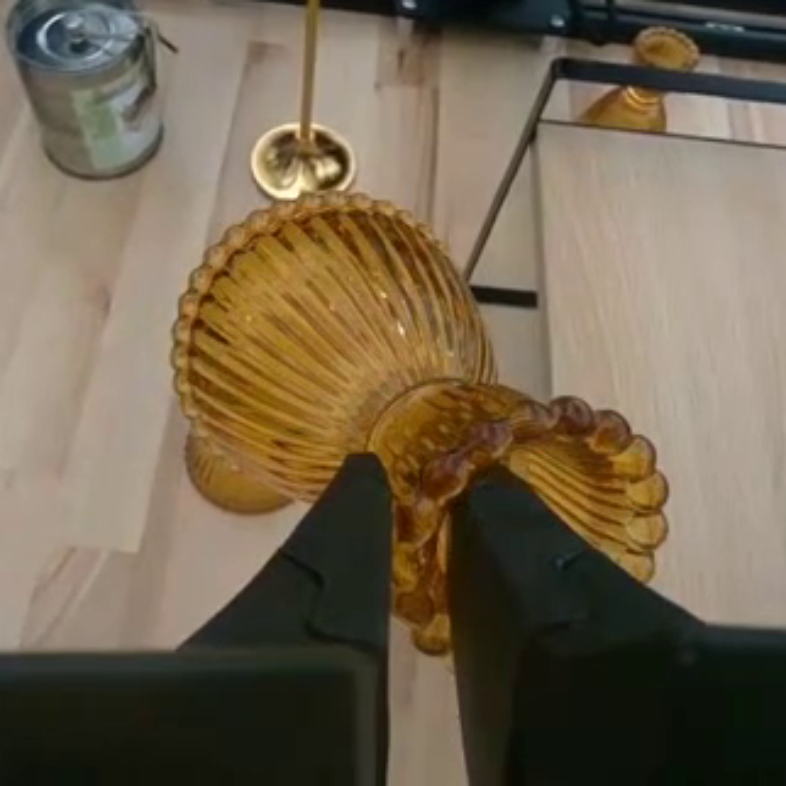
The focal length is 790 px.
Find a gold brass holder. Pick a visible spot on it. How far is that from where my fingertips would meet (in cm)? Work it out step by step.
Where the fingertips would meet: pixel (404, 485), depth ≈ 10.9 cm
Gold brass holder: pixel (299, 172), depth ≈ 51.1 cm
Forward = object depth − fingertip depth = 51.1 − 10.9 = 40.2 cm
Right of the fingertips ≈ -2.9 cm
Down from the fingertips ≈ -13.4 cm
Straight-line distance = √(forward² + right² + down²) = √(40.2² + (-2.9)² + (-13.4)²) = 42.5 cm
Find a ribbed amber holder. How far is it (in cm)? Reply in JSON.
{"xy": [330, 347], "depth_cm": 14.5}
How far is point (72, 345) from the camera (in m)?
0.447
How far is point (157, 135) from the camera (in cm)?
50.9
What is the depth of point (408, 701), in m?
0.370
